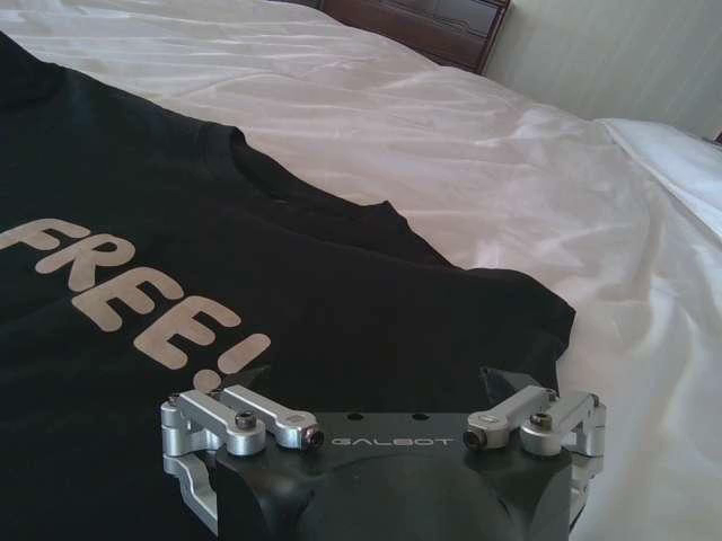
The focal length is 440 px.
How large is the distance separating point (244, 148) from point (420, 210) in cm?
18.4

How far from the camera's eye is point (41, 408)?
0.190 m

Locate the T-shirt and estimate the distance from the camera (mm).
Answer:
(283,283), 296 mm

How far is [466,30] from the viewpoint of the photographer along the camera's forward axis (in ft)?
8.647

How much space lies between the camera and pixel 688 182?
82.4 centimetres

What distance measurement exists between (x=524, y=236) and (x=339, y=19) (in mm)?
2860

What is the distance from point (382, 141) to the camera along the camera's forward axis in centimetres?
57.0

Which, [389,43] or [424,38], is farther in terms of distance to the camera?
[424,38]

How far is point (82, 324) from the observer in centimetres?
22.7

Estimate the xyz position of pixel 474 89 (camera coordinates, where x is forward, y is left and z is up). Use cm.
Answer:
(110.7, -29.7, 46.5)

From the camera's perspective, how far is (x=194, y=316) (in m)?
0.255

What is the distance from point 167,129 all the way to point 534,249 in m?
0.361

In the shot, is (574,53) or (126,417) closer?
(126,417)

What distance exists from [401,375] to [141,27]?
0.728 meters

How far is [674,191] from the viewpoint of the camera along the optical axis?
83.1 cm

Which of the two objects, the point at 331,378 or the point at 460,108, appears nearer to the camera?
the point at 331,378

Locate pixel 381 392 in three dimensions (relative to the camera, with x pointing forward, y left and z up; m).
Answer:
(0.250, -0.015, -0.067)

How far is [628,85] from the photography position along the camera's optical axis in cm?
288.2
